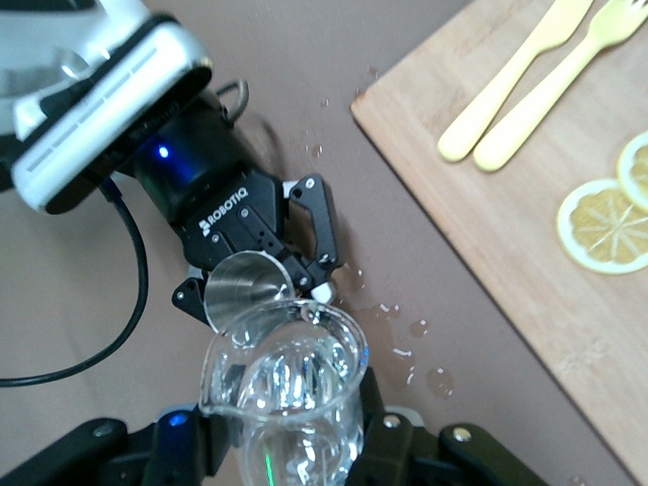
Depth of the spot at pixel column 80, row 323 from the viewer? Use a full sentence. Seen from the camera, the spot at pixel column 80, row 323 lies at a depth of 39.5 centimetres.
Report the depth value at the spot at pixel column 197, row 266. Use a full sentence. Relative to the camera, the spot at pixel column 197, row 266 sits at a depth of 25.8 centimetres.
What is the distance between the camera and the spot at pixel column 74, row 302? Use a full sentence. The spot at pixel column 74, row 302 has a depth from the camera of 40.1 centimetres.
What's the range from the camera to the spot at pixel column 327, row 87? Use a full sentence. The distance from the camera to the spot at pixel column 327, row 87 is 33.5 centimetres.
